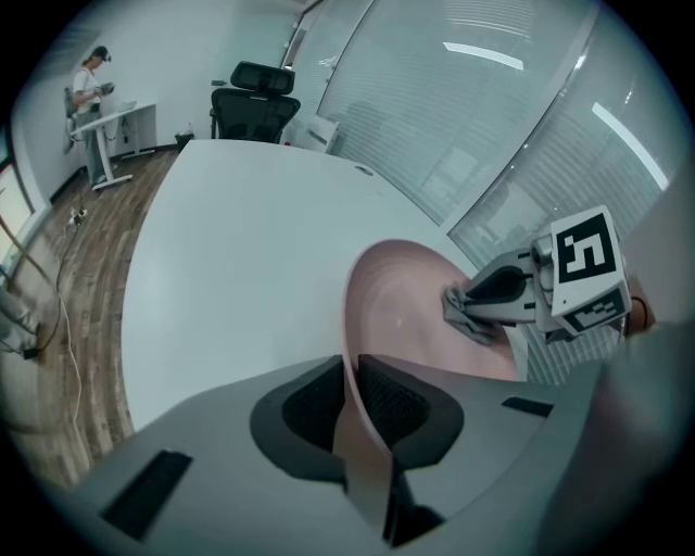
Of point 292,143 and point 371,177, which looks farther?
point 292,143

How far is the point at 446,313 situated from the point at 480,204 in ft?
1.231

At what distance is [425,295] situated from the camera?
0.615 feet

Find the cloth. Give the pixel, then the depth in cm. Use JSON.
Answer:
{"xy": [465, 317], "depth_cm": 17.5}

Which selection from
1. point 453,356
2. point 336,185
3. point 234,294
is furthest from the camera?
point 336,185

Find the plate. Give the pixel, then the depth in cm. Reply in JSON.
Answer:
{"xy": [418, 315], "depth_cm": 17.1}

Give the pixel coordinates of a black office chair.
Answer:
(255, 98)

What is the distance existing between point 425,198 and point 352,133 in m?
0.507

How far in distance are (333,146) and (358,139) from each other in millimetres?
192

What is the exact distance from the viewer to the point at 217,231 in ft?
0.431

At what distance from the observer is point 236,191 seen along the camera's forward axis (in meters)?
0.177

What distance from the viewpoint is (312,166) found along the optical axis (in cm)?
33.4

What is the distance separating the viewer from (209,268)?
108 millimetres

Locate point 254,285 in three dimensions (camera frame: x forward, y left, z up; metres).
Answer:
(0.121, 0.076, -0.006)

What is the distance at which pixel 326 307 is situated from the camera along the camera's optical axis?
0.138 m

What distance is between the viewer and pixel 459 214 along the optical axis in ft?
1.289

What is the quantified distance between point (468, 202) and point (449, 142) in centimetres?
19.6

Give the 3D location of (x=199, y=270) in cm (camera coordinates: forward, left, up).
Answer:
(10.3, 11.9, 0.5)

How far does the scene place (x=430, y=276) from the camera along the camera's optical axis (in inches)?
7.91

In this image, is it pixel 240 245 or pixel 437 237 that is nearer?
pixel 240 245
